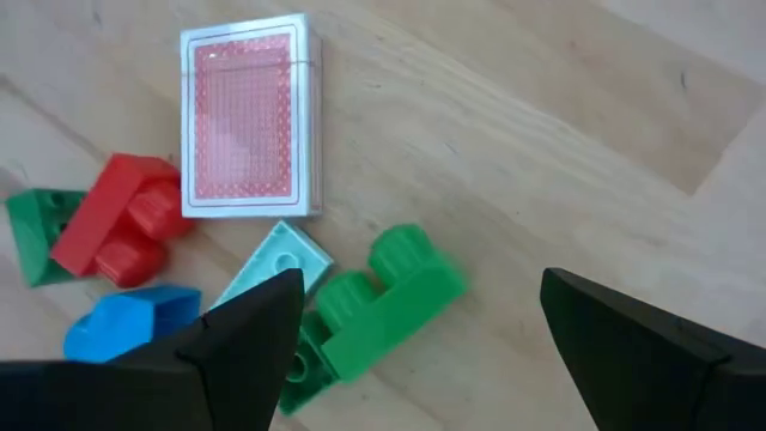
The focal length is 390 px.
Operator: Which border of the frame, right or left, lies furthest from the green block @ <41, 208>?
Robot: right
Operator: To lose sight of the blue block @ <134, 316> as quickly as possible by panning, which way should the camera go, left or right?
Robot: right
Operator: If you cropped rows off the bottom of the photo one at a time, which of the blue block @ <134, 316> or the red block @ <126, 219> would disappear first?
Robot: the blue block
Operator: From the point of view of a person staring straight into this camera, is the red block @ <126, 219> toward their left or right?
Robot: right
